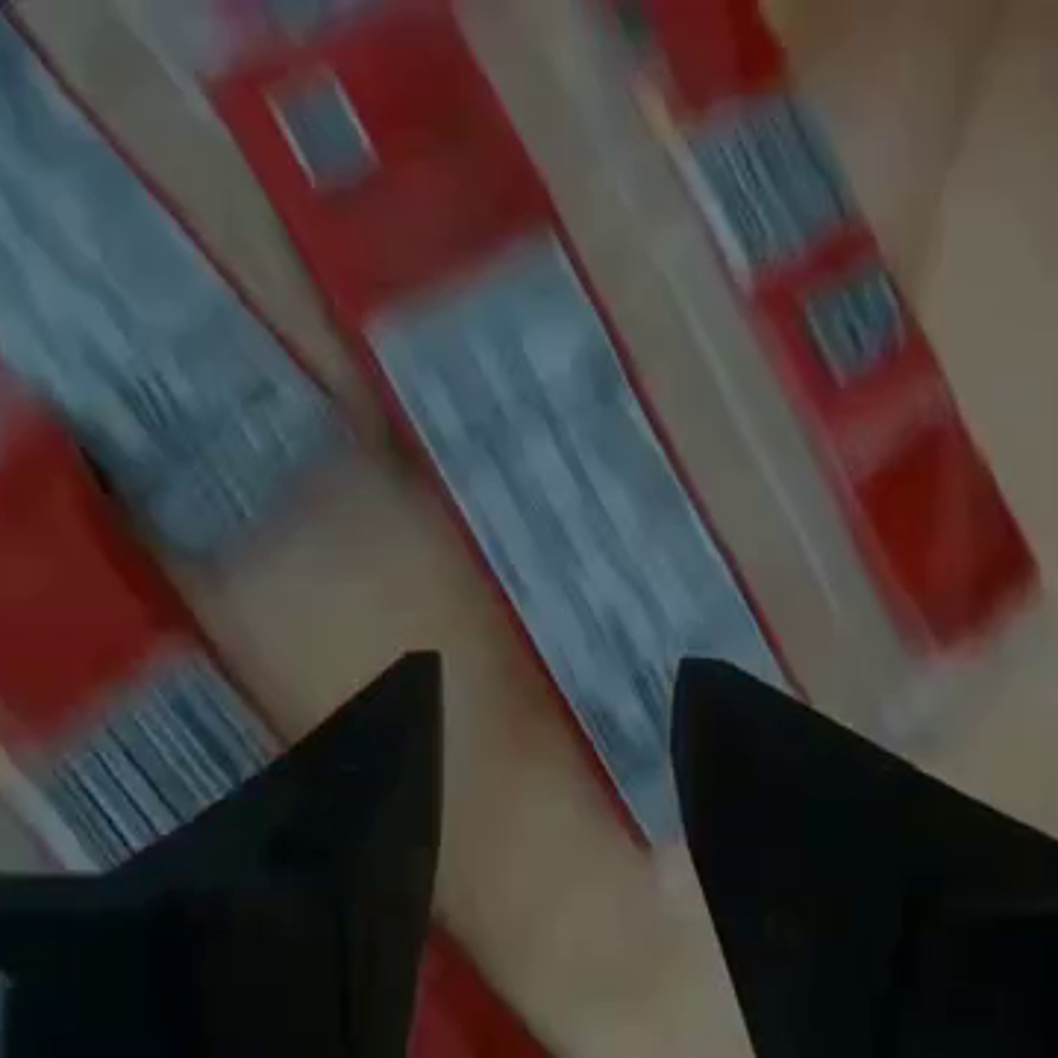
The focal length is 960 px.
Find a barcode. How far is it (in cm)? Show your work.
Location: (177, 745)
Endpoints: (69, 823), (235, 698)
Size in the image = √((235 - 69)² + (823 - 698)²) = 208 px
Real size ≈ 3.3 cm
Depth = focal length × real size / size in the image = 960 × 3.3 / 208 = 15.2 cm
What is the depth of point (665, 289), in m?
0.17
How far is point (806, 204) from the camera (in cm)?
18.1
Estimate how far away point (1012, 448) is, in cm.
20.7
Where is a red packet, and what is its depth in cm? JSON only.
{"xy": [941, 545], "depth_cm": 18.6}
